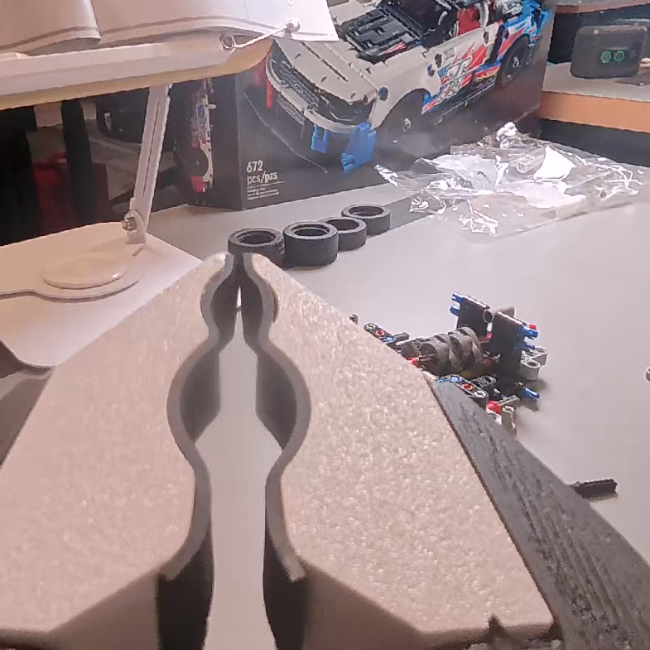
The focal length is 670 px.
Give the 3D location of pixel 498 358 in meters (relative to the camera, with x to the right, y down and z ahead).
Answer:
(0.088, 0.017, 0.369)

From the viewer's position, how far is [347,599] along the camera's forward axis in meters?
0.07

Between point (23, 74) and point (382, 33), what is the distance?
1.299 feet

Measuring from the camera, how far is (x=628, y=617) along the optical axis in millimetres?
70

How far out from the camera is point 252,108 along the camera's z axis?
0.60 m

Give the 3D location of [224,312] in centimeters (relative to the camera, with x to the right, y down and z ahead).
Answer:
(-2.0, -0.2, 12.2)

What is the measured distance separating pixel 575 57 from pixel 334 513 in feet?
3.20

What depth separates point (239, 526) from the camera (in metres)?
0.28

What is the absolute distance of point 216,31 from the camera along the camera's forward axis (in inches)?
17.15

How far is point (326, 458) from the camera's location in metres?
0.09

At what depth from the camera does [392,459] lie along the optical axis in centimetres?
8.5

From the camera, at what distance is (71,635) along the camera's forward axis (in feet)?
0.20

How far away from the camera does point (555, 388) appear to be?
14.78 inches

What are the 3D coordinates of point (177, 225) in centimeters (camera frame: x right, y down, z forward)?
(-14.0, -9.2, 59.8)
